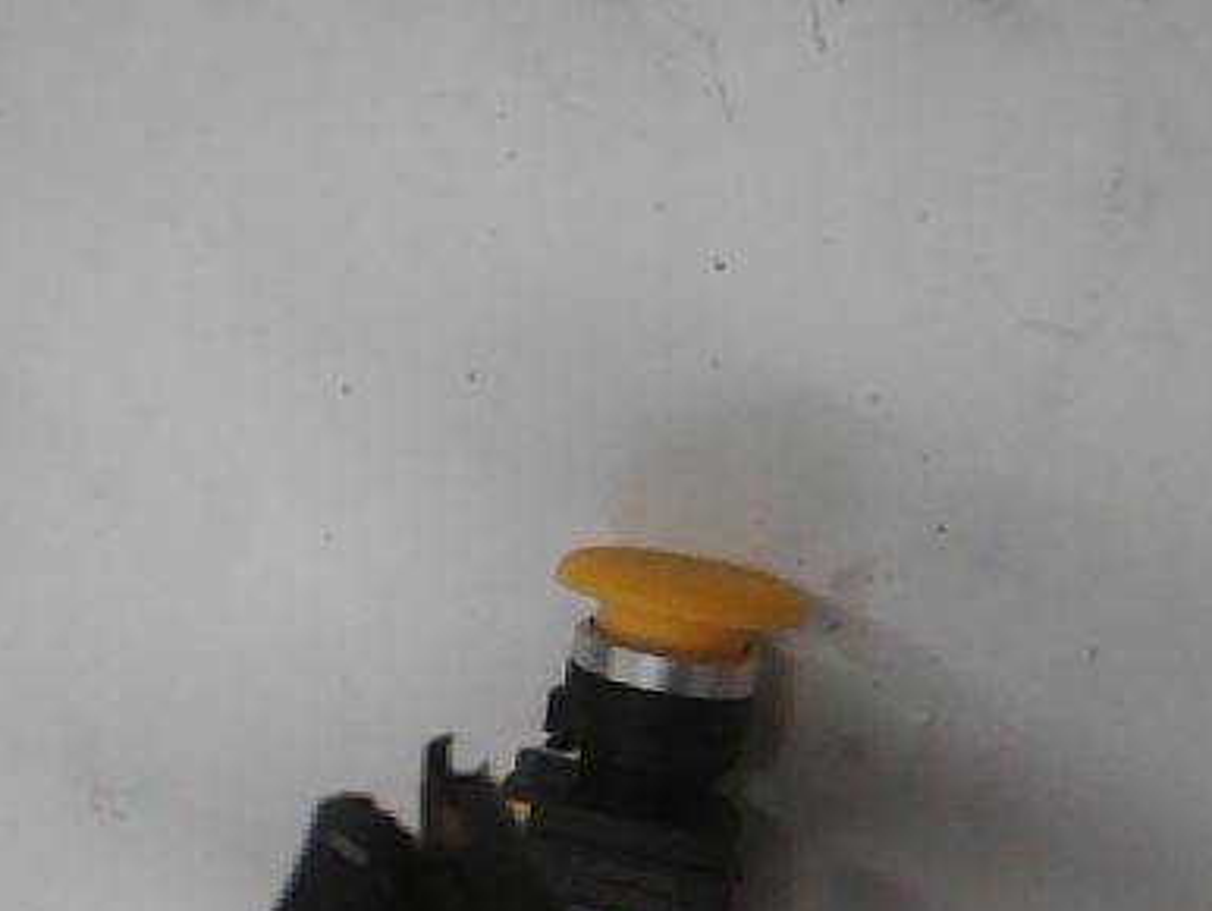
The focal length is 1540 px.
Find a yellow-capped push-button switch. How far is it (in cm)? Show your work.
Location: (679, 604)
Endpoints: (576, 589), (793, 625)
Span in the image = sqrt((793 - 576)^2 + (625 - 589)^2) = 220 px
Real span ≈ 3.3 cm
Distance from the camera = focal length * real span / span in the image = 1540 * 3.3 / 220 = 23.1 cm
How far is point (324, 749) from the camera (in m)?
0.27
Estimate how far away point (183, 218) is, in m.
0.27
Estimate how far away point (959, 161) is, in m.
0.25
